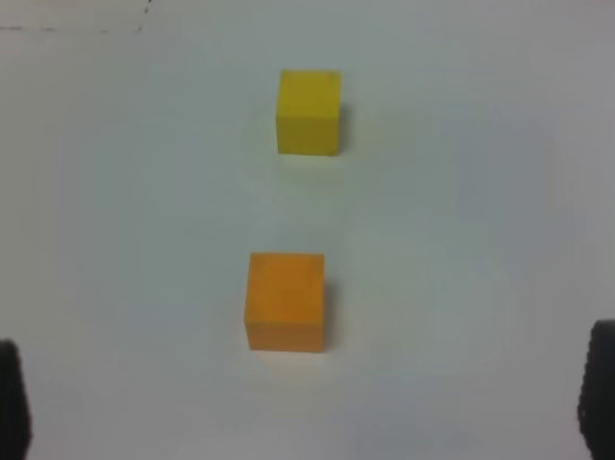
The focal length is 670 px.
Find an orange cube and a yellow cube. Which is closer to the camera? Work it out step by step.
Orange cube: at (286, 281), depth ≈ 35.7 cm
Yellow cube: at (308, 102), depth ≈ 42.6 cm
Comparison: 35.7 < 42.6
Closer: orange cube
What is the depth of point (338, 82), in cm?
43.4
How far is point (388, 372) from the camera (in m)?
0.359
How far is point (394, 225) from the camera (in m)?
0.414
